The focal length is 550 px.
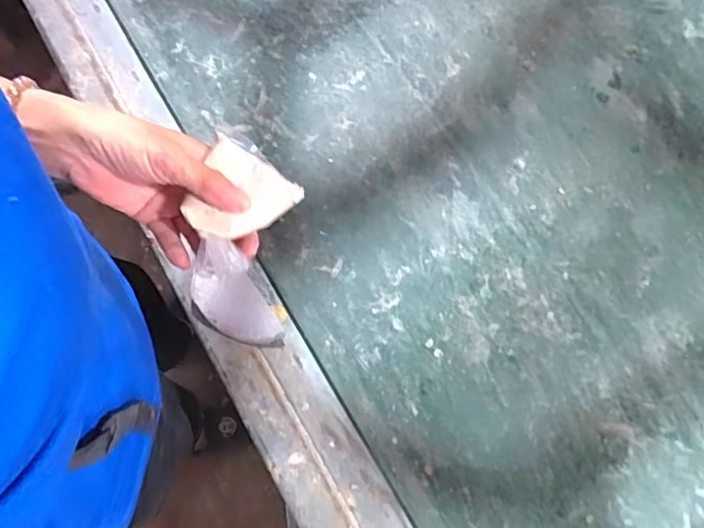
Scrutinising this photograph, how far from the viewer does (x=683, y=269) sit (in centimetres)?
58.2

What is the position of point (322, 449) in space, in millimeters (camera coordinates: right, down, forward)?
(-27, 169, 497)

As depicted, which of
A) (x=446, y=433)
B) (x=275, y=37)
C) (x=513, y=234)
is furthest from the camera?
(x=275, y=37)

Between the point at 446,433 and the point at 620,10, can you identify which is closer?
the point at 446,433

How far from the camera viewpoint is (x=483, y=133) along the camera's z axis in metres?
0.619

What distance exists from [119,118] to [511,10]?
53.5 cm

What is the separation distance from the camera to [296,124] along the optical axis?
0.603 metres

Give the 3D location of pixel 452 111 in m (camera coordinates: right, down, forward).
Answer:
(0.112, -0.172, 0.623)

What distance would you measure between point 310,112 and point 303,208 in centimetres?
11.8

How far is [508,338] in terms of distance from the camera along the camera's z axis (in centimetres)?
54.3

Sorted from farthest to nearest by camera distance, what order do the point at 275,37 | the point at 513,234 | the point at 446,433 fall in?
the point at 275,37, the point at 513,234, the point at 446,433

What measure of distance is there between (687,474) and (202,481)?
0.858m

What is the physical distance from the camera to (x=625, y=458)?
515 millimetres

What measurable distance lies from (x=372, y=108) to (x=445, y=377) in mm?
305

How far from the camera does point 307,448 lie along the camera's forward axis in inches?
19.58

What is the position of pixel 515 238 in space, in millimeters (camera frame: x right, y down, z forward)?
(168, -27, 579)

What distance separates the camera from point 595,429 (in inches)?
20.49

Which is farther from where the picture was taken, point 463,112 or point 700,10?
point 700,10

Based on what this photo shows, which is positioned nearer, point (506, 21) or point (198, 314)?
point (198, 314)

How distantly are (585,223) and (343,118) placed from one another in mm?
281

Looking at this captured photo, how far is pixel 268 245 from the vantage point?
55.4cm

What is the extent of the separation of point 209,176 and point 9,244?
0.517 ft

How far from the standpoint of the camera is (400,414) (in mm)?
509
